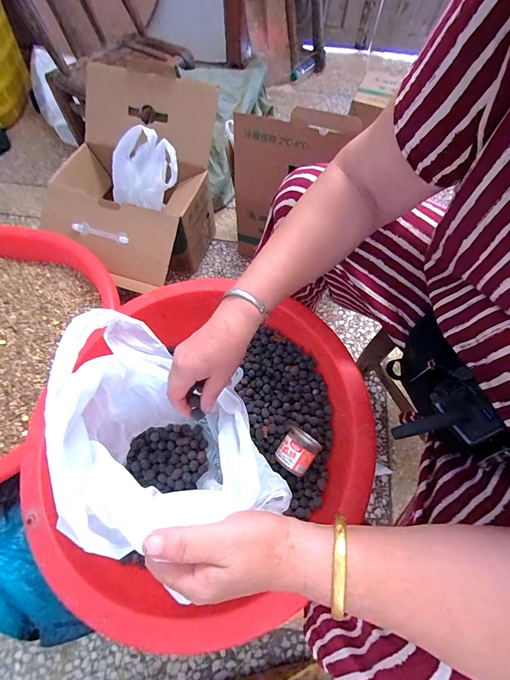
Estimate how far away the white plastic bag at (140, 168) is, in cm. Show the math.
Endpoints: (144, 126), (144, 208)
True size ~ 19.7 cm
Size in the image = 208 - 126 = 82 px
Focal length ~ 300 px
Depth = focal length * true size / size in the image = 300 * 19.7 / 82 = 72.1 cm
